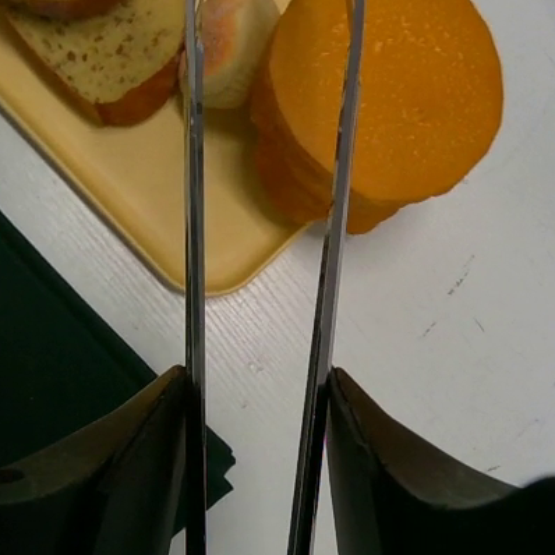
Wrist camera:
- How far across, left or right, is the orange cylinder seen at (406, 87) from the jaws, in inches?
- It comes to 2.5 in to the right.
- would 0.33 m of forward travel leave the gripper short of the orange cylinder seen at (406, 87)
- no
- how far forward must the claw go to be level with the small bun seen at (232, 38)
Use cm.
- About 18.2 cm along the axis.
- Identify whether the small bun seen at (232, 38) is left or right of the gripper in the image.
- I'm going with left.
